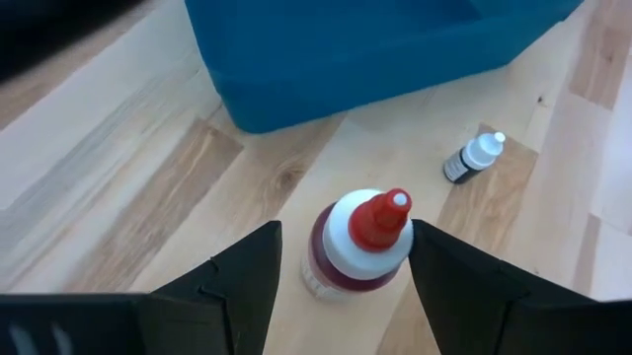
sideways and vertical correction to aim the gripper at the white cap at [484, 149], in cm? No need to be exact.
Right: 9 cm; up: 1 cm.
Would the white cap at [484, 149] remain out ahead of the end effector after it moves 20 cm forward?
No.
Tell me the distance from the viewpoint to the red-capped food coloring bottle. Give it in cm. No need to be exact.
9 cm.
